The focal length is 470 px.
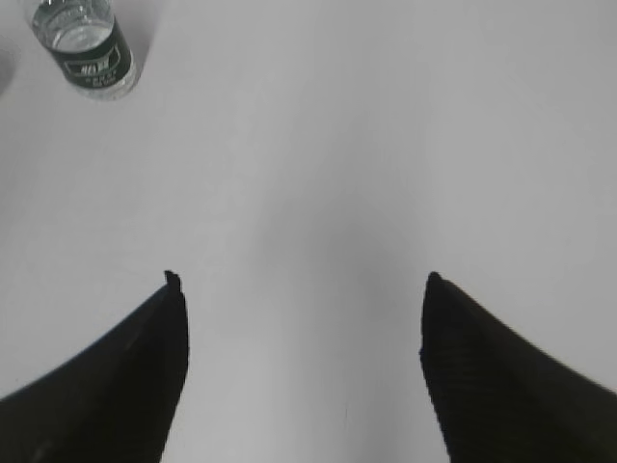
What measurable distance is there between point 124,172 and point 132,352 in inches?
14.44

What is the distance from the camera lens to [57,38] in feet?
1.196

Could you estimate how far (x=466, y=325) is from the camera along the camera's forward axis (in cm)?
9.5

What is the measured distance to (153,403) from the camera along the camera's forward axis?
9.7 cm

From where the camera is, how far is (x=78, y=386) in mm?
75

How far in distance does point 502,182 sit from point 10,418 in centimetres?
45.9

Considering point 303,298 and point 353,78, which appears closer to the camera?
point 303,298

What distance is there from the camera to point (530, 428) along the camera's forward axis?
0.071 metres

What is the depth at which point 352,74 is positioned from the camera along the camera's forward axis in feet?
1.584

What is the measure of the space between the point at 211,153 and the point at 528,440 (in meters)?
0.397

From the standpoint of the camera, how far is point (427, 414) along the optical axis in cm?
38.5

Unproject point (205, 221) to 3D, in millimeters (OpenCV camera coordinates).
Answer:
(-92, 7, 416)

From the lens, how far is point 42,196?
1.338 feet

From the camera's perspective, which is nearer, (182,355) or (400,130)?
(182,355)

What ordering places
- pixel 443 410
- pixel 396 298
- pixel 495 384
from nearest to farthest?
pixel 495 384 < pixel 443 410 < pixel 396 298

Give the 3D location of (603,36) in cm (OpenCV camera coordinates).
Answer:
(32.8, -19.9, 53.4)

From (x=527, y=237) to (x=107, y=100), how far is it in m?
0.410
